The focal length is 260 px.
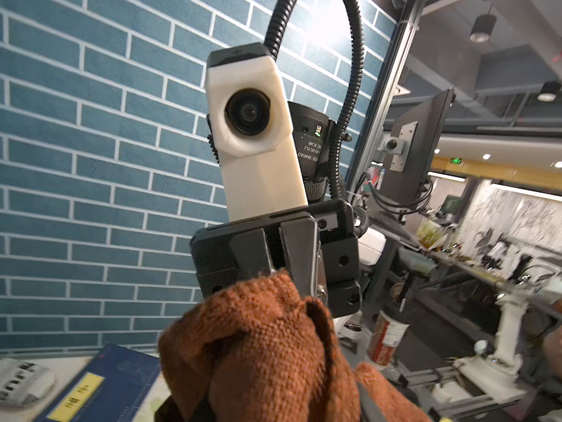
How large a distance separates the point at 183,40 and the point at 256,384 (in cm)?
58.9

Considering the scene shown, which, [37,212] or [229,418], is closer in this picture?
[229,418]

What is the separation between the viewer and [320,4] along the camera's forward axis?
59.6 centimetres

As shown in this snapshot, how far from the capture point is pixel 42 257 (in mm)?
505

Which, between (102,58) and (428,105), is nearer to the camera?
(102,58)

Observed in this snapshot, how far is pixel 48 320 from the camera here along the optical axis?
534 mm

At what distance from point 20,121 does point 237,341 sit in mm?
588

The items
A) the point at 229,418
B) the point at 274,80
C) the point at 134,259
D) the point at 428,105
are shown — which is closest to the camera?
the point at 229,418

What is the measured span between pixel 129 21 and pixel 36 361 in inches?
23.89

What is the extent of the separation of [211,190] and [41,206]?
0.304 metres

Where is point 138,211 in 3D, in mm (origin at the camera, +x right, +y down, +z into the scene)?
(-298, 4, 554)

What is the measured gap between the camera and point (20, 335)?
51.9 centimetres

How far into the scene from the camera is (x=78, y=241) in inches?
20.59

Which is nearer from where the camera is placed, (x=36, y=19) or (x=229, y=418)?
(x=229, y=418)

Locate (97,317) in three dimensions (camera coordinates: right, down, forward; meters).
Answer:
(-0.410, 0.225, 0.574)

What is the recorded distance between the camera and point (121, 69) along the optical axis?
48.9 centimetres

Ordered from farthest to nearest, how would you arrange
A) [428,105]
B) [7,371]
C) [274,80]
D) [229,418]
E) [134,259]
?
[428,105] > [134,259] > [7,371] > [274,80] > [229,418]

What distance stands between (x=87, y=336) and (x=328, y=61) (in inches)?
31.55

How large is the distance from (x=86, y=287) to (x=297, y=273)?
2.023 ft

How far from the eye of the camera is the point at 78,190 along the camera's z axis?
19.82 inches

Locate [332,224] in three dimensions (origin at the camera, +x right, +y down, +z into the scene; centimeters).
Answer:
(3.0, 0.8, 14.9)

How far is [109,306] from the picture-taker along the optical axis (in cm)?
57.8

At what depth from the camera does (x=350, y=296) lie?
150 mm
